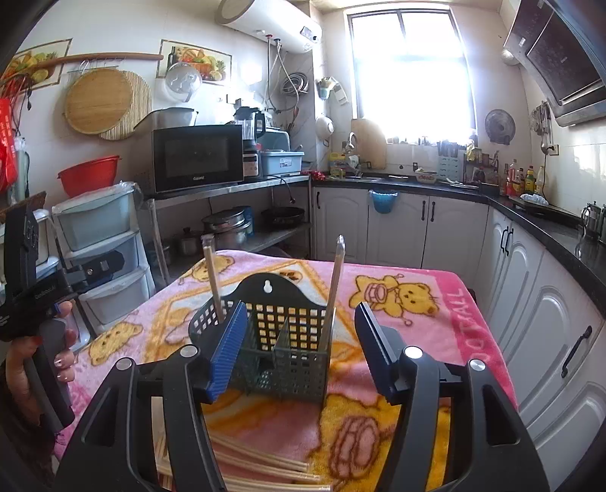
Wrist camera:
How far does the camera sit from the microwave (centimetres)? Roughly is fine. Write N/A for anything that's not in the picture. 81 centimetres.
Give the depth of the spot at (101,223) relative to the camera. Use centimetres. Roughly is fine. 58 centimetres.
Is it the spot at (283,171) or the pink bear blanket @ (416,302) that's farther from the camera? Write N/A for anything that's not in the picture. The spot at (283,171).
The spot at (430,182) is how far from the spot at (445,186) (centimetres)? Roughly is fine. 17 centimetres.
